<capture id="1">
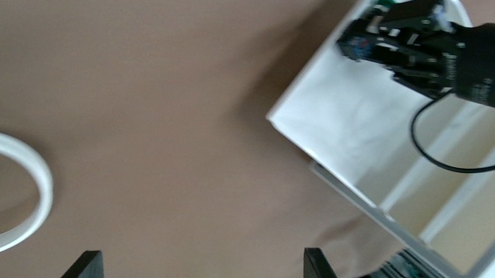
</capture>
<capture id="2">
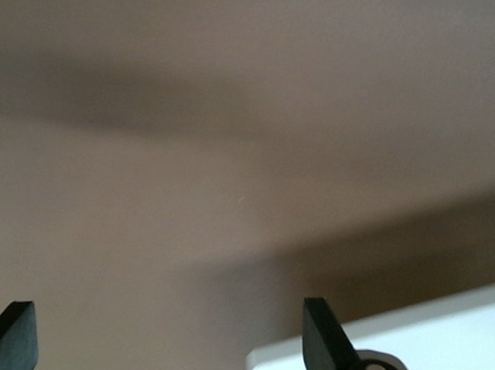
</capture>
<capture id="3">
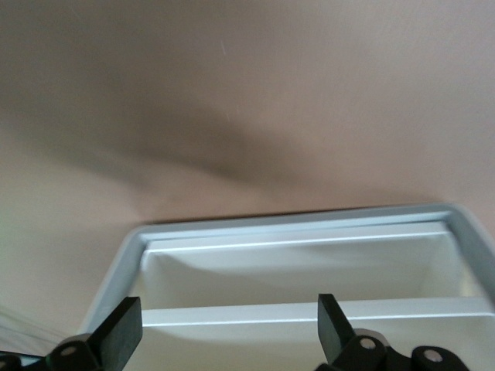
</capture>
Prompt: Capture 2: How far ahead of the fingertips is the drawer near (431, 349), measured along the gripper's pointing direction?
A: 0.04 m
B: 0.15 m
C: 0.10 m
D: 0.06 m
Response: C: 0.10 m

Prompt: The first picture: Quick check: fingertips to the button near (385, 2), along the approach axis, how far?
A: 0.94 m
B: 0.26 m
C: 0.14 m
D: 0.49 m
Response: B: 0.26 m

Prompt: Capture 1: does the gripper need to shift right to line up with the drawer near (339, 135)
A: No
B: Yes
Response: B: Yes

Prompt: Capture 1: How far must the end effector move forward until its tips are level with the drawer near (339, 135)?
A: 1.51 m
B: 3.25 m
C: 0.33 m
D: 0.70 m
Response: C: 0.33 m

